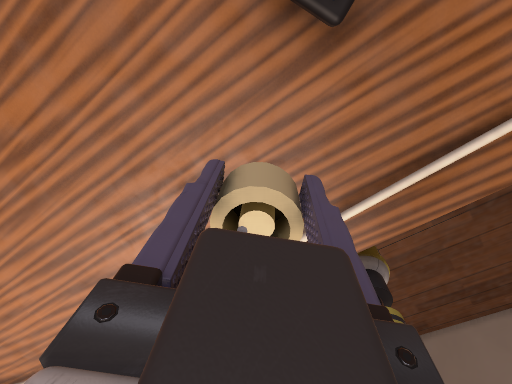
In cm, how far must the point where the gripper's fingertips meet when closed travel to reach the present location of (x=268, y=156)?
15.9

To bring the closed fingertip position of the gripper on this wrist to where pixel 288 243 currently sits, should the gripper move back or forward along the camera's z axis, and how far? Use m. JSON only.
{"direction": "back", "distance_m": 0.119}

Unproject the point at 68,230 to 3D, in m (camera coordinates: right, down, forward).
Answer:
(-0.308, 0.063, 0.405)

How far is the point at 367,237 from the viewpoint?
1.232 feet

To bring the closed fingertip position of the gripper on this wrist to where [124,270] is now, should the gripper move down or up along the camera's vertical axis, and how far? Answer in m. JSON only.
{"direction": "down", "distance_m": 0.032}

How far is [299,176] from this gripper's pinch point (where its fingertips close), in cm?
17.4

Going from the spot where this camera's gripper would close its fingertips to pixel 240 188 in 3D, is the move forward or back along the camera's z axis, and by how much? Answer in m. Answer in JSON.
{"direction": "back", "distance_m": 0.034}

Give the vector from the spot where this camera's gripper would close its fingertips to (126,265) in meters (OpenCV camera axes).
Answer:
(-0.044, 0.031, -0.094)

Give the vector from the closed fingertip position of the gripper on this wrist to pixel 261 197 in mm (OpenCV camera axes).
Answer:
(-2, 12, -35)

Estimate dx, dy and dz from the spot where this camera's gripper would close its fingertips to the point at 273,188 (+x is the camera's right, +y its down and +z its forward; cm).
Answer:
(0.5, 0.7, -3.4)

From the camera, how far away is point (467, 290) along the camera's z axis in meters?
1.44

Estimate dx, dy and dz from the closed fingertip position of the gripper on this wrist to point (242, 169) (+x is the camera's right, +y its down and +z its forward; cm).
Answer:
(-1.3, -0.5, -1.0)

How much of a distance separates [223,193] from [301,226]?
49 millimetres

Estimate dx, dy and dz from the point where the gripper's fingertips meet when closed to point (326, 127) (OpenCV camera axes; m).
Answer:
(0.081, -0.069, 0.131)

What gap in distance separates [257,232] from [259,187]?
32 mm

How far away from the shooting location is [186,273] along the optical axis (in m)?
0.04

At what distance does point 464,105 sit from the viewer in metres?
0.28

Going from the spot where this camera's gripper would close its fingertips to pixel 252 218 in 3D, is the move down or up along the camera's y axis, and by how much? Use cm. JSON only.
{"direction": "down", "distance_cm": 2.5}

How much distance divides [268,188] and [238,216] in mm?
54

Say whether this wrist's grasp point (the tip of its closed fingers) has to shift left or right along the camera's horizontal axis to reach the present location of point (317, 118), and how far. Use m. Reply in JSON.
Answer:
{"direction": "right", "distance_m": 0.069}
